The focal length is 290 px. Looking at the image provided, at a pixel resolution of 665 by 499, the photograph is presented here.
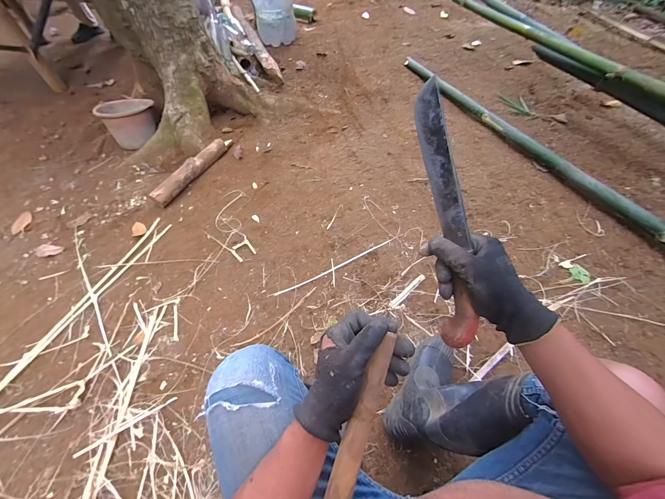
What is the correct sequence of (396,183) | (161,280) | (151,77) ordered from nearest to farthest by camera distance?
(161,280) → (396,183) → (151,77)

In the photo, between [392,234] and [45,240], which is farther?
[45,240]

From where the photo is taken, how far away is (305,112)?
4.993 feet

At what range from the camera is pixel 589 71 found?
1073 mm

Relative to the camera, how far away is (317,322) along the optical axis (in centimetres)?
87.6

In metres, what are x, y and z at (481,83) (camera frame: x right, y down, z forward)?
(0.764, -0.851, 1.508)

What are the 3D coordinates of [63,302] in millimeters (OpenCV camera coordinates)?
(-918, 180, 1002)

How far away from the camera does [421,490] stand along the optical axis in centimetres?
63.4

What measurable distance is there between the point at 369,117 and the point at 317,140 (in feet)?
0.95

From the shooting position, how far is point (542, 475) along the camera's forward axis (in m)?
0.38

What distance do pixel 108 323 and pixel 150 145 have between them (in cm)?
91.0

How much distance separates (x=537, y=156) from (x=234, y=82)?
1.43 metres

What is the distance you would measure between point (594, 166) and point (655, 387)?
1045 millimetres

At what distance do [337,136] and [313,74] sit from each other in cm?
58.5

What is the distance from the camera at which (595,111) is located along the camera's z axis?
1313 mm

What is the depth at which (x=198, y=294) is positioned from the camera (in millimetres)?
966

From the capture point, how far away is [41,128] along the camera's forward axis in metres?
1.65

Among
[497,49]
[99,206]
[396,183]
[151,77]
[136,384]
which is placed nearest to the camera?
[136,384]

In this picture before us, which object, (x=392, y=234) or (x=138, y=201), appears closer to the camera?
(x=392, y=234)

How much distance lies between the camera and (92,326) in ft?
3.04

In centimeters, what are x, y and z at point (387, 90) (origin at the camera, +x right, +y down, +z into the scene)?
(28.8, -82.6, 152.7)

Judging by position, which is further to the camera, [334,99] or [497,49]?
[497,49]

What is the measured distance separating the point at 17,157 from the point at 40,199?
16.14 inches
